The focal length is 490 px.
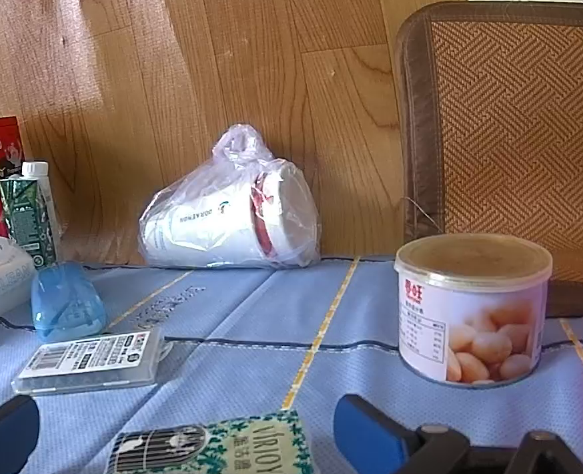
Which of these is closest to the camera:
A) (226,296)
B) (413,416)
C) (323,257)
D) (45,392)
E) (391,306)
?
(413,416)

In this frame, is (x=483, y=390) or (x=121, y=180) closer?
(x=483, y=390)

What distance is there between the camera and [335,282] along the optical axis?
39.8 centimetres

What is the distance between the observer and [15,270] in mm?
407

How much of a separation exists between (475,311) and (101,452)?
7.44 inches

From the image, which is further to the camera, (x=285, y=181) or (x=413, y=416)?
(x=285, y=181)

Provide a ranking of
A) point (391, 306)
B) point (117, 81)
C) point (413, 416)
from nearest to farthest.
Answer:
point (413, 416) < point (391, 306) < point (117, 81)

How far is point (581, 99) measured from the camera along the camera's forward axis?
407 millimetres

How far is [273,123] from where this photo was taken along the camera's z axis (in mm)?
524

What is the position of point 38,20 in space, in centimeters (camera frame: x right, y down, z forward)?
(-30.0, -28.3, 53.0)

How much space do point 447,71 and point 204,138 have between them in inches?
10.63

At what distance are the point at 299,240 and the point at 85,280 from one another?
179 millimetres

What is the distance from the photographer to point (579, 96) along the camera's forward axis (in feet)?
1.336

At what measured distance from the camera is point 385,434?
0.325 feet

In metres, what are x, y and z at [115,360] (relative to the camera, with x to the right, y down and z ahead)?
(-0.101, 0.072, 0.273)

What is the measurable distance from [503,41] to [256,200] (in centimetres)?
28.4

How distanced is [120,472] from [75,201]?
506 mm

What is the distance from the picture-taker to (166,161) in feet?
1.836

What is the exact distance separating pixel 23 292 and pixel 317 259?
273mm

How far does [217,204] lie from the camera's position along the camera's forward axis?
0.443m

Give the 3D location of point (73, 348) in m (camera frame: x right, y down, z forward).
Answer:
(-0.138, 0.071, 0.292)

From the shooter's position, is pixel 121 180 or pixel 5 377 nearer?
pixel 5 377

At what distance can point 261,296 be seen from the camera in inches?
15.22
